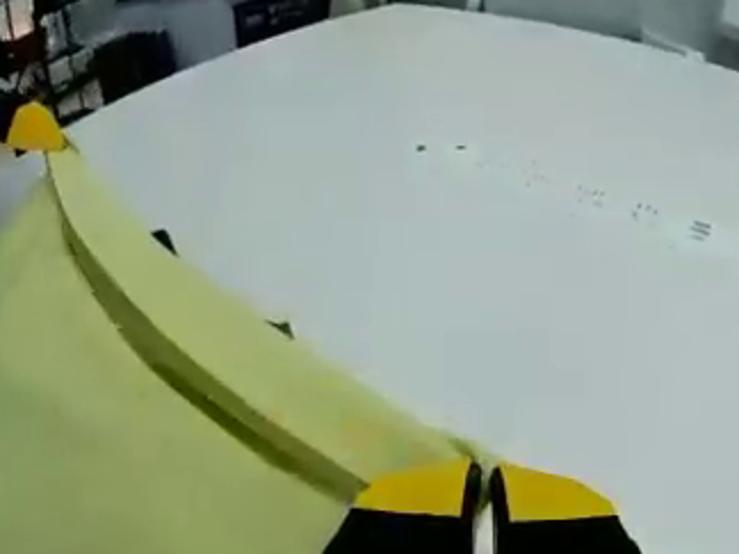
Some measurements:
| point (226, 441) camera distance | 164mm. |
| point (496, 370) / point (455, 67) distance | 460mm. |
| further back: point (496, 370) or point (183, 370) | Point (496, 370). |
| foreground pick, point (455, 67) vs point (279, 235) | Point (279, 235). |
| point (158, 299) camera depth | 197mm. |
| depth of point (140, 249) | 227mm. |
